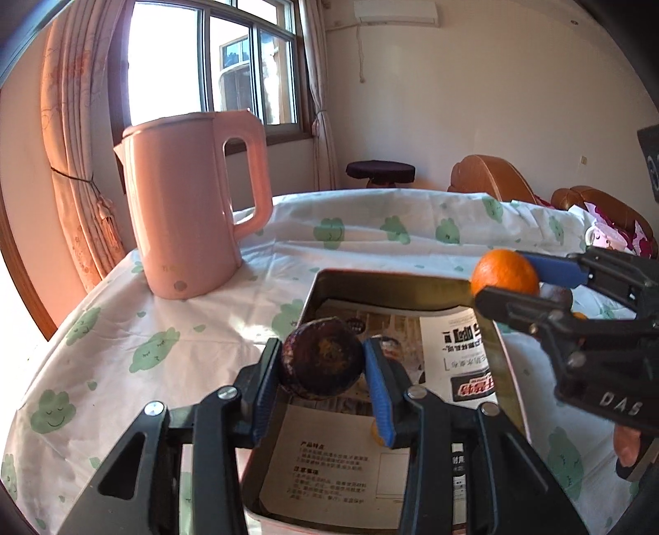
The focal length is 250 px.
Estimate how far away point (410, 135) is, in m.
2.00
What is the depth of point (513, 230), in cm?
34.4
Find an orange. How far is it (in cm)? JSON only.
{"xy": [504, 271], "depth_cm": 10.7}
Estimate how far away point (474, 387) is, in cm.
15.5
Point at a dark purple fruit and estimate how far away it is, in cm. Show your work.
Pixel: (323, 363)
Endpoints: (317, 319), (327, 398)
Size in pixels = sqrt((327 - 317)^2 + (398 - 319)^2) = 80 px
True size: about 3.5 cm
Distance from the camera = focal length * true size / size in pixels = 250 * 3.5 / 80 = 10.9 cm
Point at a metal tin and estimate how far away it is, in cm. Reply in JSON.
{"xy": [395, 284], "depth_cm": 22.0}
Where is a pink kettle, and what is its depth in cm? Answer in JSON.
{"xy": [188, 205], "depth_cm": 24.0}
